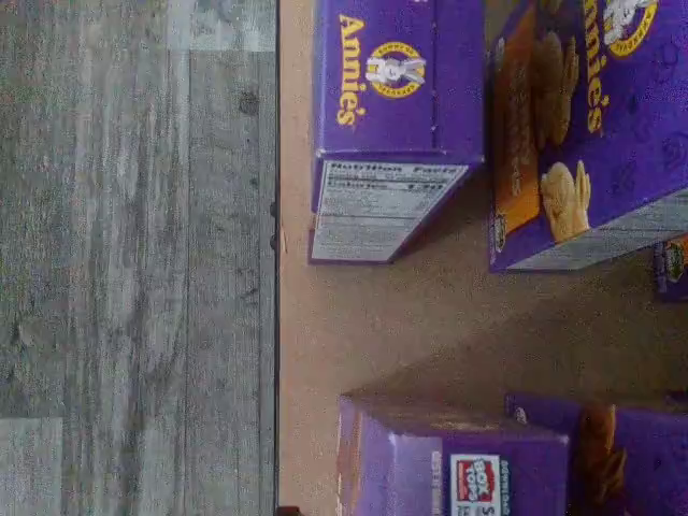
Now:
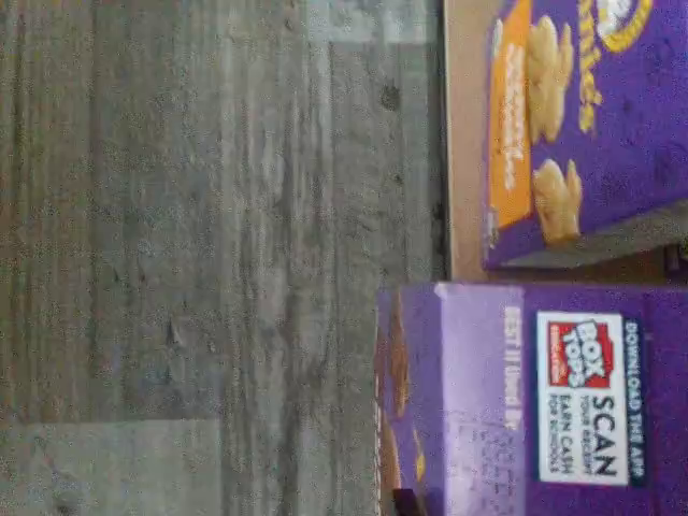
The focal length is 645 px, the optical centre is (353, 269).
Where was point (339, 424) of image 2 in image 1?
[184, 424]
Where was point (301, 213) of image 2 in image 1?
[154, 214]
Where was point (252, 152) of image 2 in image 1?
[107, 154]
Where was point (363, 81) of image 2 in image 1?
[222, 88]
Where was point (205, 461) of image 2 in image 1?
[46, 460]
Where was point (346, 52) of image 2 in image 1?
[206, 60]
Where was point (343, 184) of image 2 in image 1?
[198, 187]
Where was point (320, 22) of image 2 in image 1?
[181, 31]
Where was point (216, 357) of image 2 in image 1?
[61, 357]
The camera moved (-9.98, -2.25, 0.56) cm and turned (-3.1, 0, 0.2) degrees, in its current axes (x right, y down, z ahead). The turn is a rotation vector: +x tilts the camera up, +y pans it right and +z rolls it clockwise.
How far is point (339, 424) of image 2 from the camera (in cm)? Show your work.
Same point in image 1: (184, 424)
Lens distortion: small
Corrected for the turn = (184, 424) rotated by (3.1, 0, -0.2) degrees = (186, 388)
Disparity in x = 186 - 339 = -153 px
Pixels from centre = 186 - 353 = -167 px
Depth = (focal length · move right - pixels from centre · move ahead) / disparity = (645 · (-9.98) - (-167) · 0.56) / (-153) = (-6437.1 - (-93.52)) / (-153) = -6343.58 / (-153) = 41.5 cm
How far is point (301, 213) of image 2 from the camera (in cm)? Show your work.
Same point in image 1: (154, 214)
Lens distortion: small
Corrected for the turn = (154, 214) rotated by (3.1, 0, -0.2) degrees = (153, 179)
Disparity in x = 153 - 301 = -148 px
Pixels from centre = 153 - 353 = -200 px
Depth = (focal length · move right - pixels from centre · move ahead) / disparity = (645 · (-9.98) - (-200) · 0.56) / (-148) = (-6437.1 - (-112)) / (-148) = -6325.1 / (-148) = 42.7 cm
